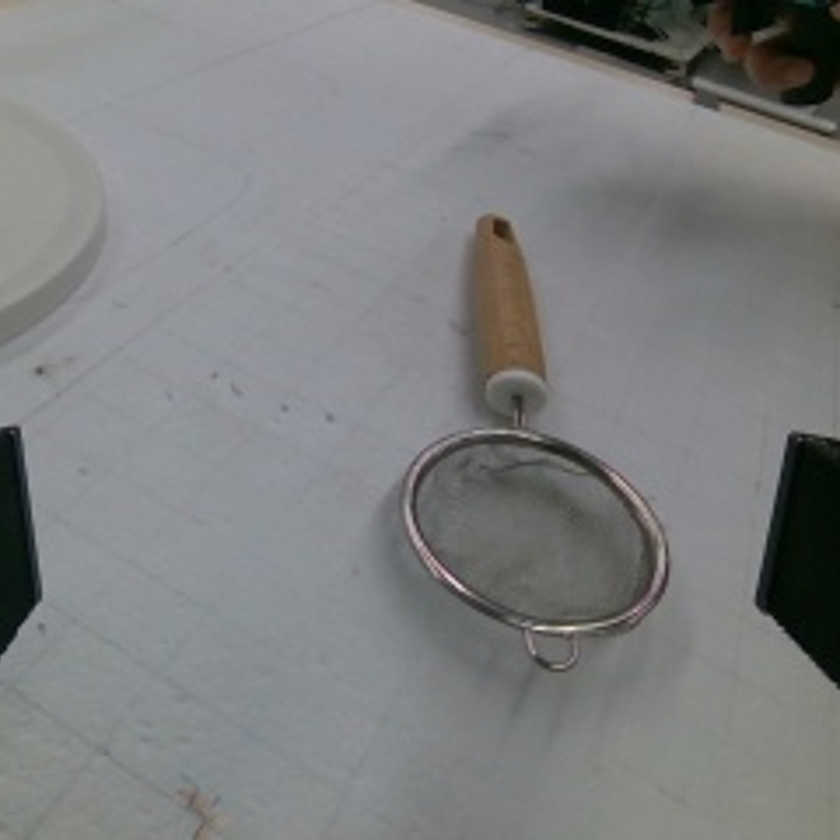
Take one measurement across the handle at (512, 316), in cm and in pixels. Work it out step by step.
Actual size ≈ 1.9 cm
Opposite edges: (479, 321), (534, 314)
Size in pixels = √((534 − 479)² + (321 − 314)²) = 55 px
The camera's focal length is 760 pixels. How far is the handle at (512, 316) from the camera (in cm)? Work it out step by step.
Depth = focal length × actual size / size in pixels = 760 × 1.9 / 55 = 26.3 cm
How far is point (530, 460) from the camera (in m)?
0.236
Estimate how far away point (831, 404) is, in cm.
29.0
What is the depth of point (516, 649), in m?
0.184
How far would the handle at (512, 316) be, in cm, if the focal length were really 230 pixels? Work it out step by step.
Depth = focal length × actual size / size in pixels = 230 × 1.9 / 55 = 7.9 cm
